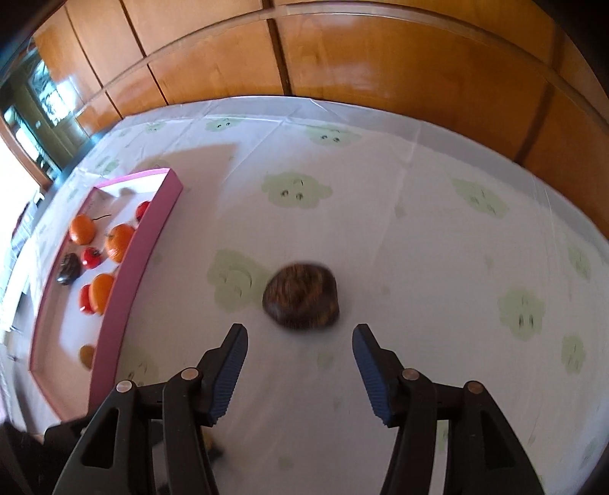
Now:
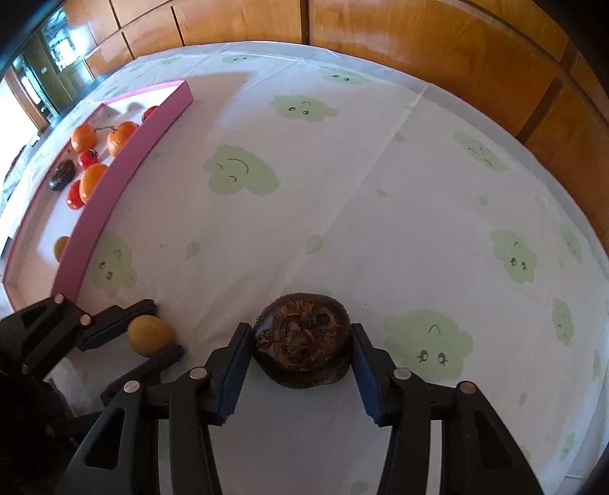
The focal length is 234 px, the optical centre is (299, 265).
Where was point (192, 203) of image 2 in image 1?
[203, 320]
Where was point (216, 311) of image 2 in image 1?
[245, 422]
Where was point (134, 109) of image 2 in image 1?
[127, 195]
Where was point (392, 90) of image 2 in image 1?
[385, 144]
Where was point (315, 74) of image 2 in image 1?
[303, 137]
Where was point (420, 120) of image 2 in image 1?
[418, 180]
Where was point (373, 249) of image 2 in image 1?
hidden
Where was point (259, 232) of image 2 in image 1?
[272, 351]
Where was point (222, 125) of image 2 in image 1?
[217, 221]
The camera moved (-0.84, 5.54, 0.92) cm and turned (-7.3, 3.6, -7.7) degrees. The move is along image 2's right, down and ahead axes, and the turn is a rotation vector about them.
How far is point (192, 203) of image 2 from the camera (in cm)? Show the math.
Match in image 1: (203, 320)
Lens distortion: too large to triangulate
Depth ≈ 15.4 cm
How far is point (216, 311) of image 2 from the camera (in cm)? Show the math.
Match in image 1: (245, 422)
Lens distortion: too large to triangulate
Depth ≈ 12.8 cm
